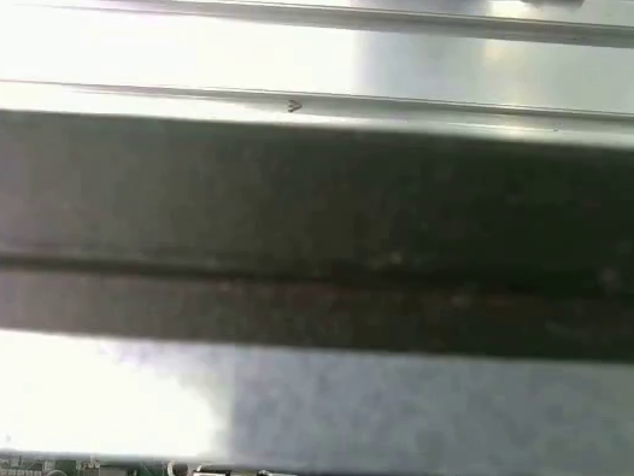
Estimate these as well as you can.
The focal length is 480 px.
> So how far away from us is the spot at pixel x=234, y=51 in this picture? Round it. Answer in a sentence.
In camera coordinates, the spot at pixel x=234, y=51 has a depth of 21 centimeters.
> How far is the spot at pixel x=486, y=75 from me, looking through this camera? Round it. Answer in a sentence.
In this image, the depth of the spot at pixel x=486, y=75 is roughly 21 centimeters.
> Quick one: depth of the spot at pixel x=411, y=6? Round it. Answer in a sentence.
From the look of it, the spot at pixel x=411, y=6 is 21 centimeters from the camera.
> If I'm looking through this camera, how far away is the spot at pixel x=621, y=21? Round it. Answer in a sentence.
The image puts the spot at pixel x=621, y=21 at a depth of 21 centimeters.
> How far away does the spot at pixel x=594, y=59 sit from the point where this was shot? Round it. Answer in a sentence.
The spot at pixel x=594, y=59 is at a depth of 21 centimeters.
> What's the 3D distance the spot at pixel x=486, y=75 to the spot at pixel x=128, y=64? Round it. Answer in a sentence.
distance from the spot at pixel x=486, y=75 to the spot at pixel x=128, y=64 is roughly 16 centimeters
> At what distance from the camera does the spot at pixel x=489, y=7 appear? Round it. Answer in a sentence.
In this image, the depth of the spot at pixel x=489, y=7 is roughly 21 centimeters.
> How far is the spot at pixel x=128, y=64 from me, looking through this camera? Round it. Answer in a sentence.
The estimated depth of the spot at pixel x=128, y=64 from the camera is 21 centimeters.
